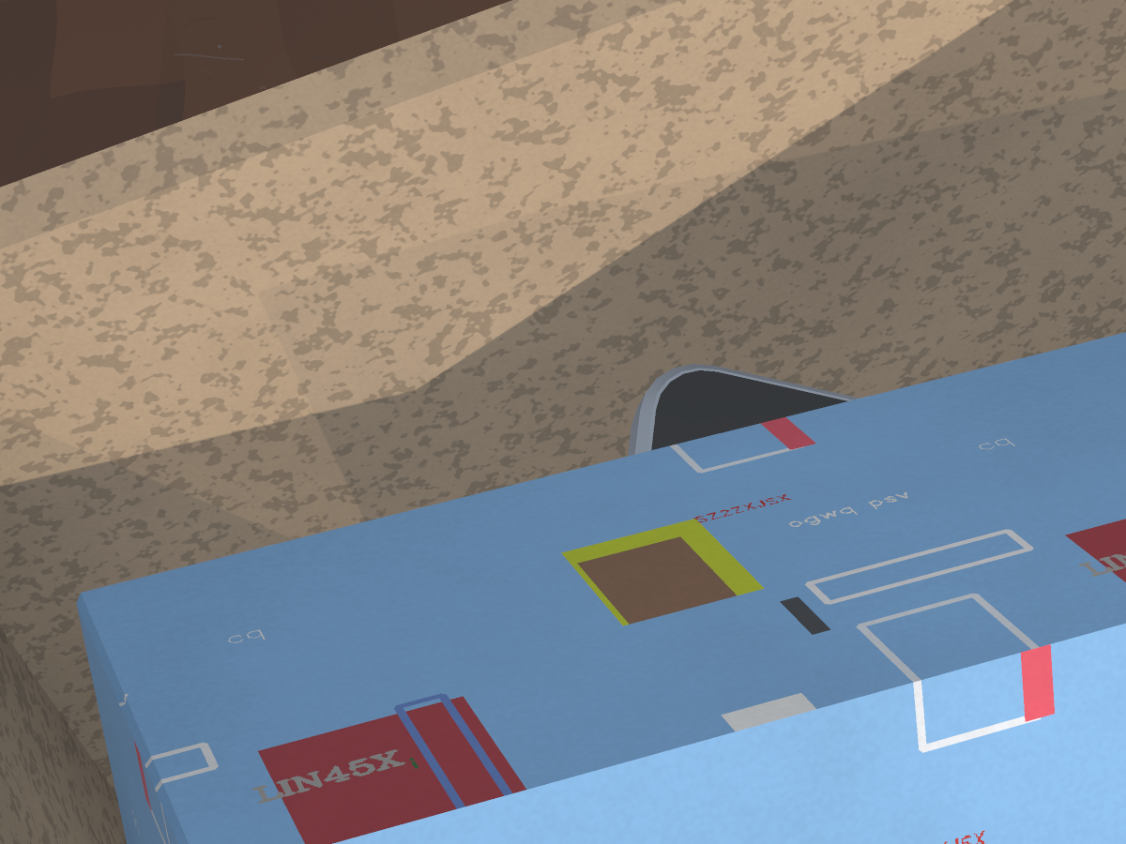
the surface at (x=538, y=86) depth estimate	39 centimeters
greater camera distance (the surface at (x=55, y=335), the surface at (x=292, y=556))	the surface at (x=55, y=335)
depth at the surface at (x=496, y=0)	62 centimeters
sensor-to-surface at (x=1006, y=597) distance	30 centimeters
